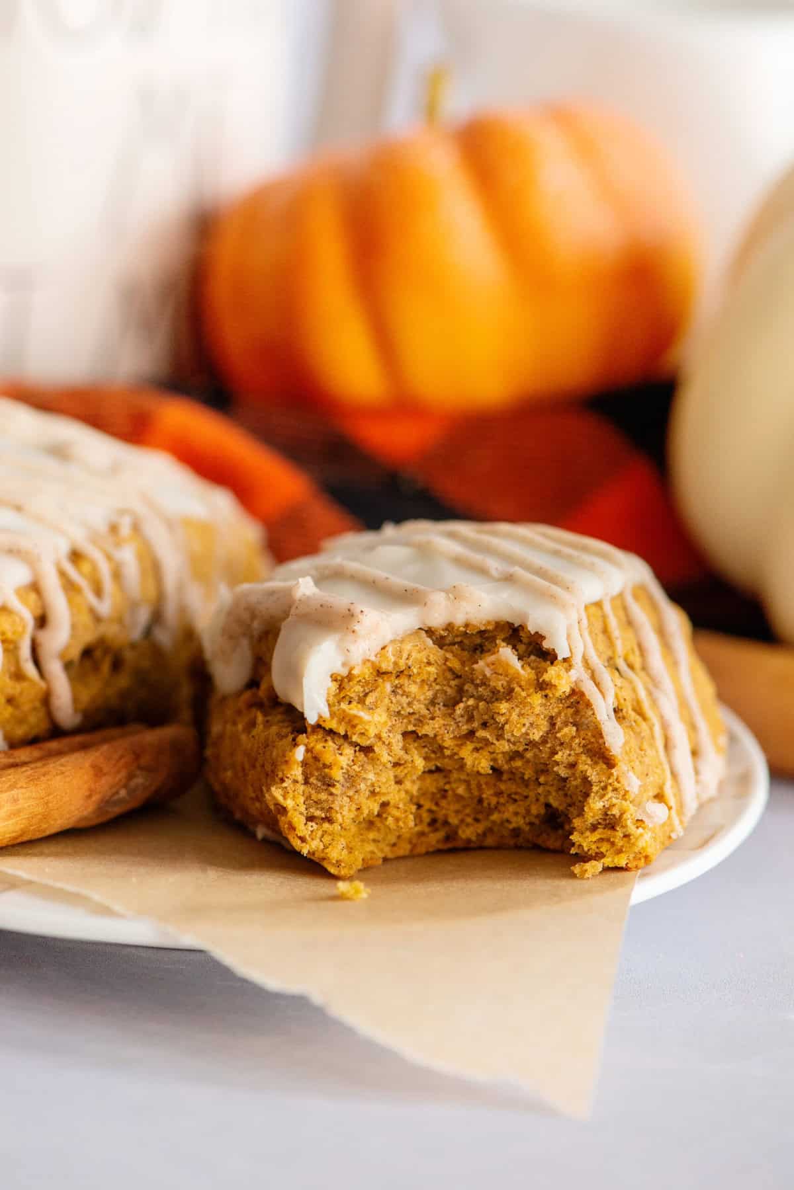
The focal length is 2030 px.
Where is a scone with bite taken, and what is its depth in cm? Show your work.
Position in the image: (462, 700)
Edges: (216, 693), (716, 707)
Apparent size = sqrt((716 - 216)^2 + (707 - 693)^2) = 500 px
True size ≈ 6.8 cm
Distance from the camera = focal length * true size / apparent size = 2030 * 6.8 / 500 = 27.6 cm
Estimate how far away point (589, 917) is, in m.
0.26
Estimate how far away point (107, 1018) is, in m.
0.25
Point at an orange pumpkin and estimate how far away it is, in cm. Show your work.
Position in the image: (455, 267)
Edges: (201, 303), (691, 231)
Apparent size = sqrt((691 - 201)^2 + (303 - 231)^2) = 495 px
True size ≈ 9.9 cm
Distance from the camera = focal length * true size / apparent size = 2030 * 9.9 / 495 = 40.6 cm
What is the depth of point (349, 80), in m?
0.50
